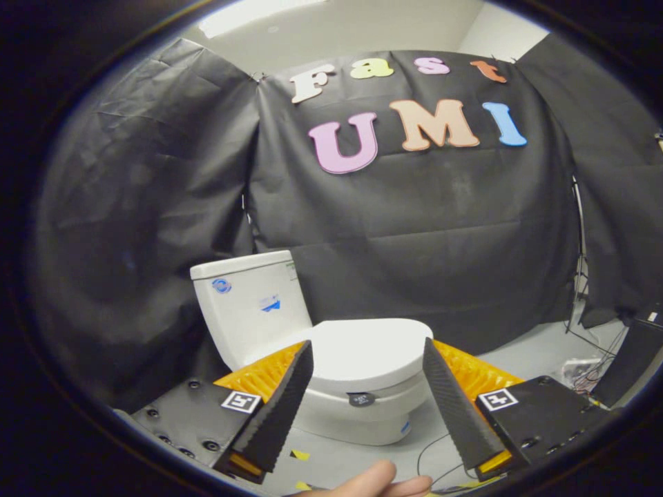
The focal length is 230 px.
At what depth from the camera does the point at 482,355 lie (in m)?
0.707

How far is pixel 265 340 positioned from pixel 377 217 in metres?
0.609

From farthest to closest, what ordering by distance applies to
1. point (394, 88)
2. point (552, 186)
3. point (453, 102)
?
point (394, 88) > point (453, 102) > point (552, 186)

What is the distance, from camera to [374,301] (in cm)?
85.7

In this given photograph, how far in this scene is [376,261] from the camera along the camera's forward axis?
83.8cm

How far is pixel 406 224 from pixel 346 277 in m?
0.333

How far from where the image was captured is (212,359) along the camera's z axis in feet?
1.977

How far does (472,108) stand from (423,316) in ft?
3.413

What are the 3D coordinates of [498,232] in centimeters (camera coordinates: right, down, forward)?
(60.3, -7.4, 66.5)

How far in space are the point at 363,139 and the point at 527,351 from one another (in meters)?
1.223

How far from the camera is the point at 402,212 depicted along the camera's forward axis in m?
0.787

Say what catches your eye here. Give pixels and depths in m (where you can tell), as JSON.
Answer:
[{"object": "white ceramic toilet bowl", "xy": [357, 413]}, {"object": "black box", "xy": [630, 359]}, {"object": "pale grey floor", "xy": [519, 353], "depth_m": 0.588}, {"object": "white oval toilet lid", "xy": [367, 348]}, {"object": "white rectangular cistern", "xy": [250, 304], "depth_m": 0.574}]

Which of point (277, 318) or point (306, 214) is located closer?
point (277, 318)

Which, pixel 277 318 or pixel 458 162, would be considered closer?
pixel 277 318

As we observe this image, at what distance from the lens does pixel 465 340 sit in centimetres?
73.9

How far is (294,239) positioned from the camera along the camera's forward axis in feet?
3.117

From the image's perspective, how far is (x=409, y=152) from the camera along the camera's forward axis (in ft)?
2.478

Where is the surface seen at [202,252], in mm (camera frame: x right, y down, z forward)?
(-461, 12, 712)
